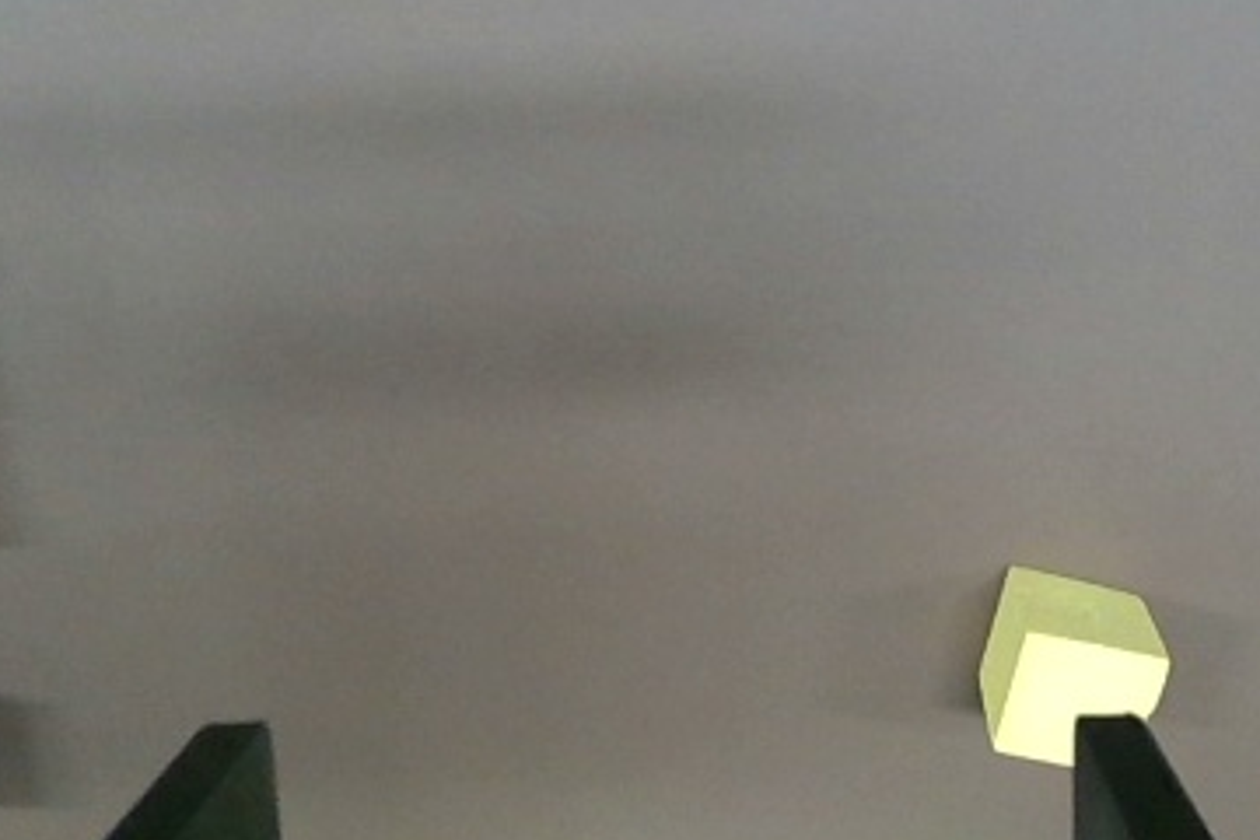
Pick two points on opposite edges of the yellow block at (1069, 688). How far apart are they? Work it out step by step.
Real size ≈ 7.9 cm
Endpoints: (1051, 761), (1095, 585)
Size in pixels = √((1095 − 1051)² + (761 − 585)²) = 181 px
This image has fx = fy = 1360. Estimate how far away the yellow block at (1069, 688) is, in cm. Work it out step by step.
Distance = focal length × real size / size in pixels = 1360 × 7.9 / 181 = 59.4 cm
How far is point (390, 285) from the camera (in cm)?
59.8
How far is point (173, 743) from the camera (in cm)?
66.4
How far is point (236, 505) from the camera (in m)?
0.63
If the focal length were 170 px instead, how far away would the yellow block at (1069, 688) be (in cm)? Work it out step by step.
Distance = focal length × real size / size in pixels = 170 × 7.9 / 181 = 7.4 cm
